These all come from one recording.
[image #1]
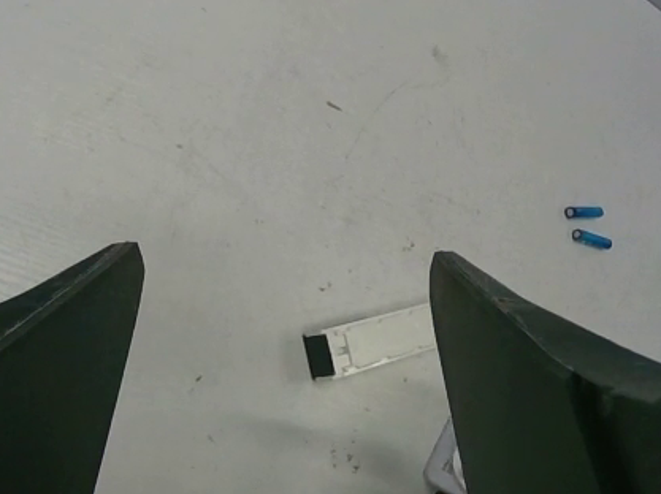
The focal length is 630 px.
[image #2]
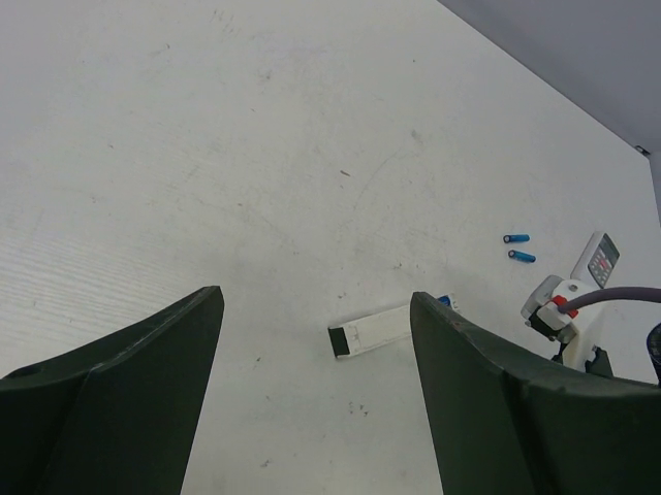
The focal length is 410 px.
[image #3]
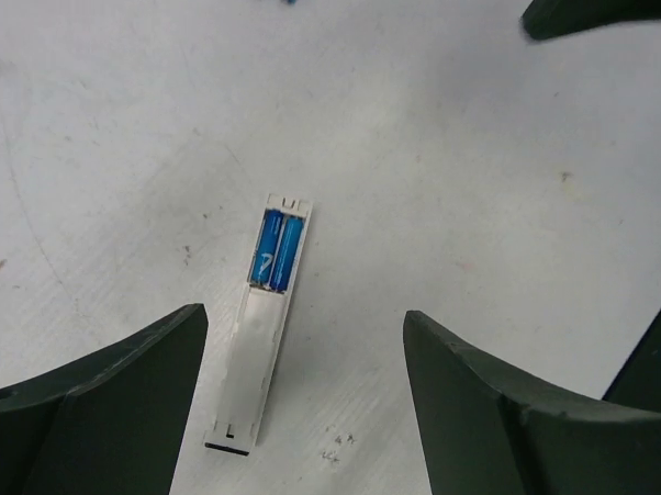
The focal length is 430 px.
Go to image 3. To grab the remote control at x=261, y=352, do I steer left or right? Left, as far as I can tell.
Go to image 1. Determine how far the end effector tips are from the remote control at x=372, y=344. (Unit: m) 0.241 m away.
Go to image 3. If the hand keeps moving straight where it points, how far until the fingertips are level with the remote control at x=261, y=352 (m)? 0.034 m ahead.
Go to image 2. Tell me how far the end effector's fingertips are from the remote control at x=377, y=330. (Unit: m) The remote control at x=377, y=330 is 0.235 m away.
